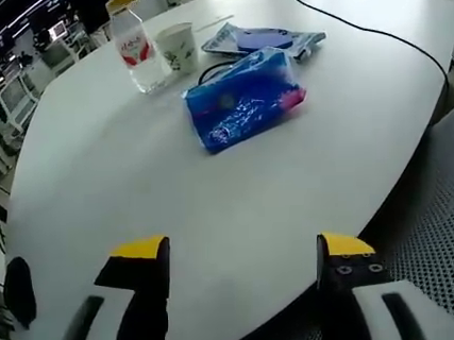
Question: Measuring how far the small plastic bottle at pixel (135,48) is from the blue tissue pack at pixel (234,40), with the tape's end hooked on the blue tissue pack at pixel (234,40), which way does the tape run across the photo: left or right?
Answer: left

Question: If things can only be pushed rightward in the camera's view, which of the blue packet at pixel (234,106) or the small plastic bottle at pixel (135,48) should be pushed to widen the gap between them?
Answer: the blue packet

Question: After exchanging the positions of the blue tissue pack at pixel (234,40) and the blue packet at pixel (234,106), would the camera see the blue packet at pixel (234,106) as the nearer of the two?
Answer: no

